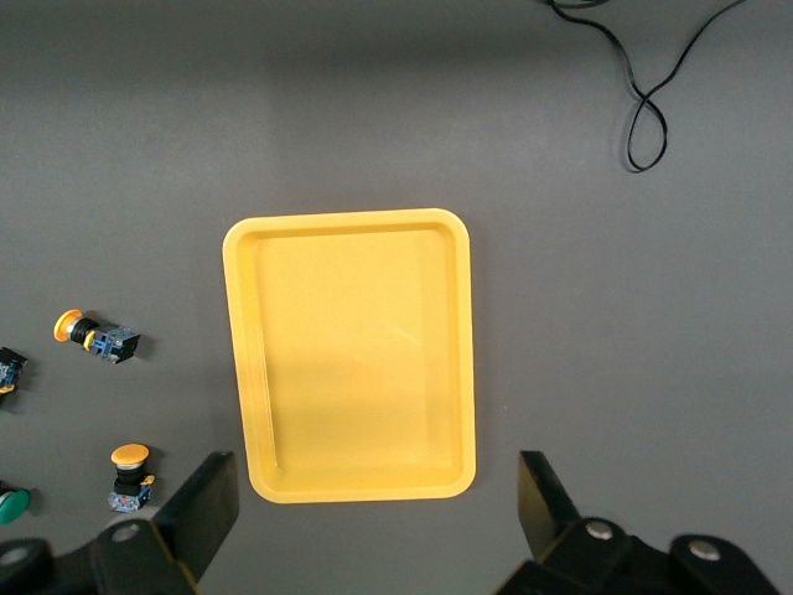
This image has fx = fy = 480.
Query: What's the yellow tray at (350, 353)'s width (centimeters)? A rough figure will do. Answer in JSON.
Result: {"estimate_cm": 27}
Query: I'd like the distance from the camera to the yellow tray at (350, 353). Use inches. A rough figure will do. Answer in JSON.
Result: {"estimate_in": 22}
